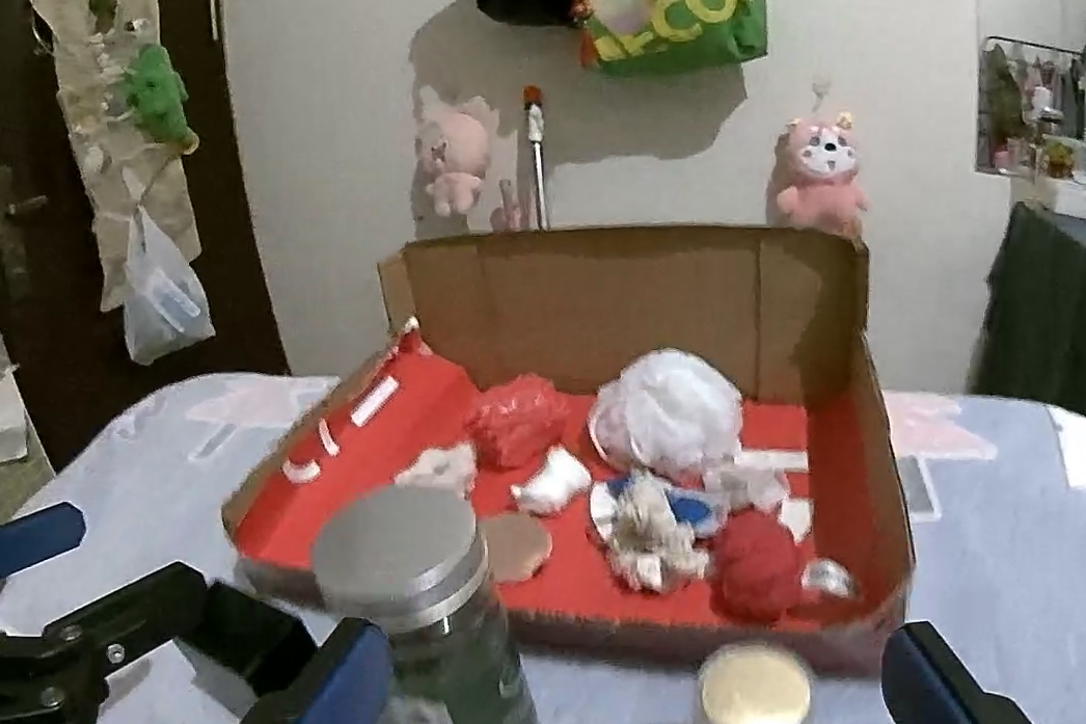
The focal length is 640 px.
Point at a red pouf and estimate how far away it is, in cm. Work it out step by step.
Location: (517, 421)
Endpoints: (473, 442), (567, 402)
Apparent size = √((567 - 473)² + (442 - 402)²) = 102 px
Actual size ≈ 6.8 cm
Distance from the camera = focal length × actual size / apparent size = 640 × 6.8 / 102 = 42.7 cm
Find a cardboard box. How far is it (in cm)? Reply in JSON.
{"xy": [637, 285], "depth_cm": 46.1}
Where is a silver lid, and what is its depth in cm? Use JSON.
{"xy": [401, 541], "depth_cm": 18.8}
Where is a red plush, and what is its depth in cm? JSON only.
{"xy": [757, 574], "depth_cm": 29.2}
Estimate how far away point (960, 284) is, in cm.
122.6
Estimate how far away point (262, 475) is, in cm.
34.3
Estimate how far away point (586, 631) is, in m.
0.272
